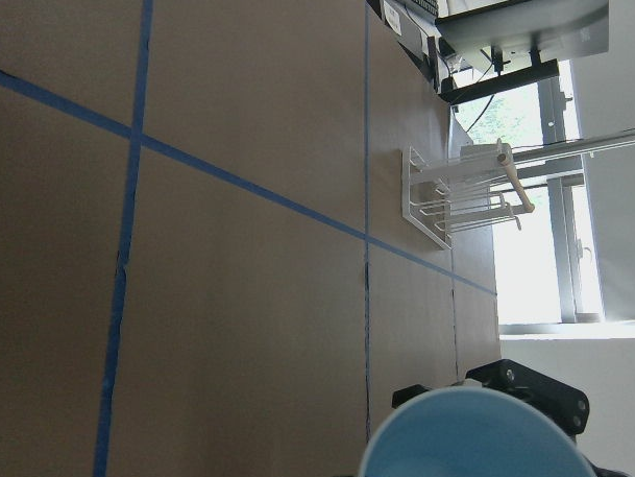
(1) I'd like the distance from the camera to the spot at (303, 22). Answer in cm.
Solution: 62.2
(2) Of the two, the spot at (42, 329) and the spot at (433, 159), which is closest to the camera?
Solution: spot at (42, 329)
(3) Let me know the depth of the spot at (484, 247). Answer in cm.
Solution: 130.2
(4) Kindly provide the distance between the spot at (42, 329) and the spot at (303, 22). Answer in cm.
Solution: 48.4
